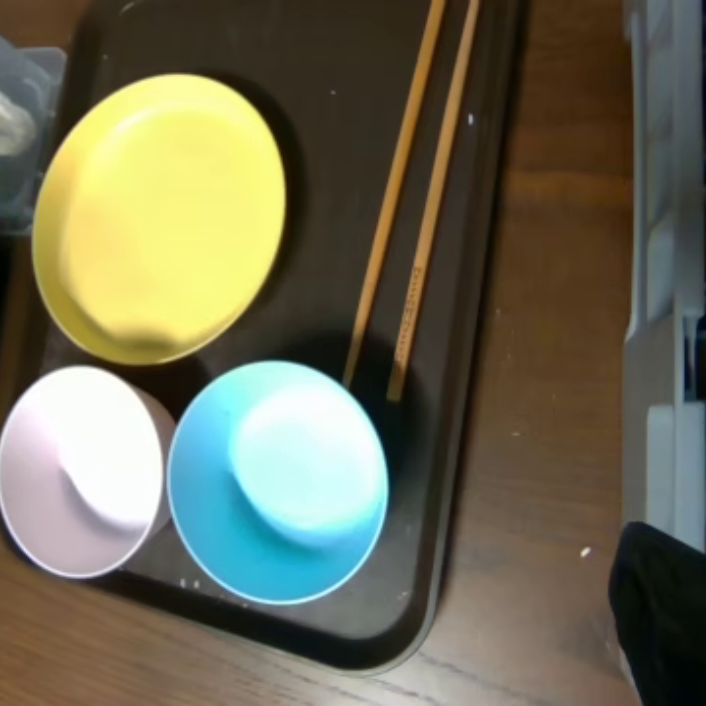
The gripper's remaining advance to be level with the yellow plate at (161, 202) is 34 centimeters.
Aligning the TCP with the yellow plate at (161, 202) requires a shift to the left.
